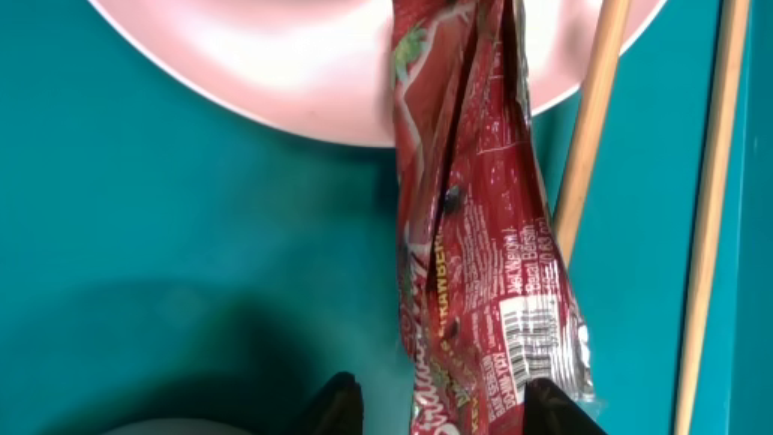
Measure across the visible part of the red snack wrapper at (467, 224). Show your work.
True size: about 3.9 cm
Endpoints: (397, 228), (547, 221)
Apparent size = sqrt((547 - 397)^2 + (228 - 221)^2) = 150 px
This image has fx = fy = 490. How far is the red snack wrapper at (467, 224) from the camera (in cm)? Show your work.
Distance from the camera = focal length * true size / apparent size = 490 * 3.9 / 150 = 12.7 cm
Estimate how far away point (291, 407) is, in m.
0.159
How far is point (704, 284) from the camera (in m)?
0.167
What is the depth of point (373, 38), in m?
0.141
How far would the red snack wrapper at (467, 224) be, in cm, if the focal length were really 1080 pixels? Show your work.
Distance from the camera = focal length * true size / apparent size = 1080 * 3.9 / 150 = 28.1 cm
